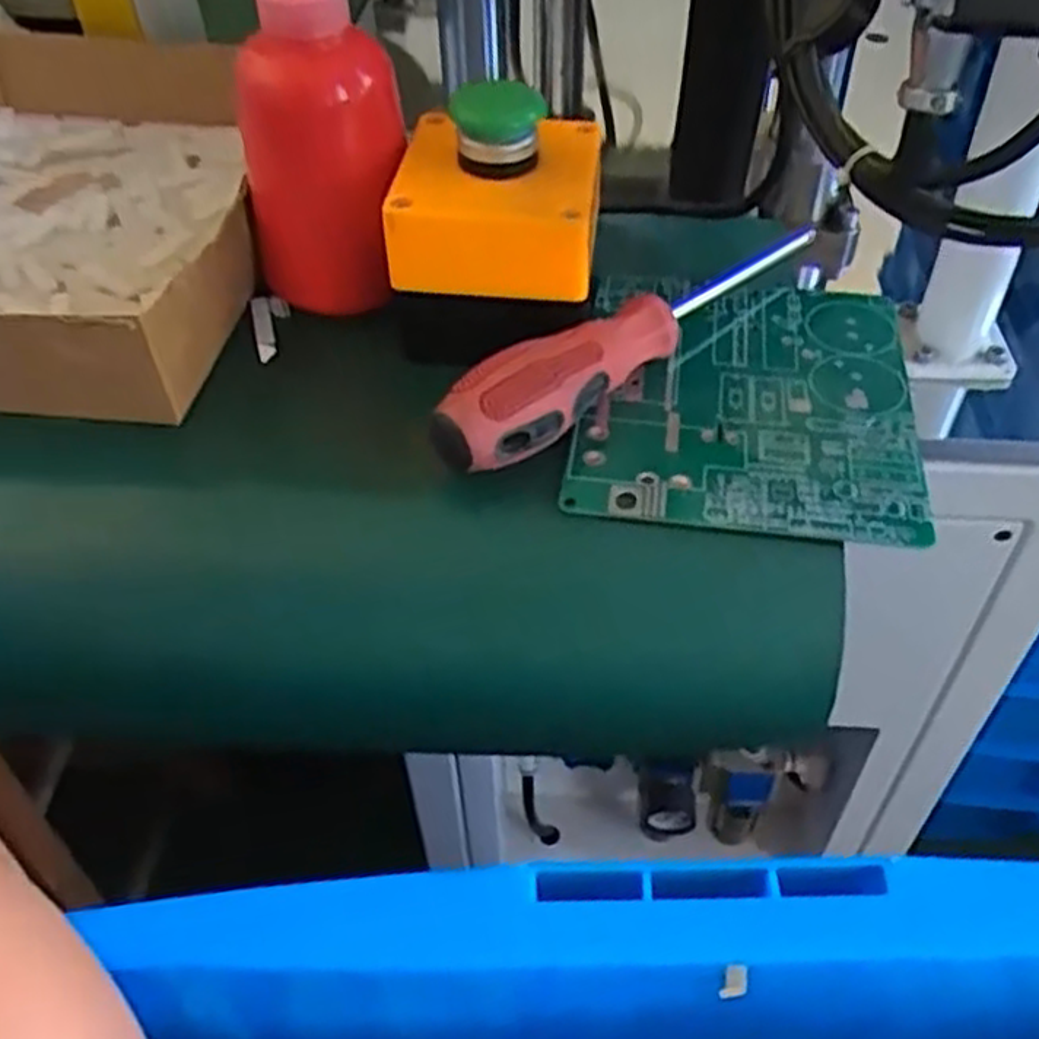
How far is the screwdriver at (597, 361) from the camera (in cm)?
36.7
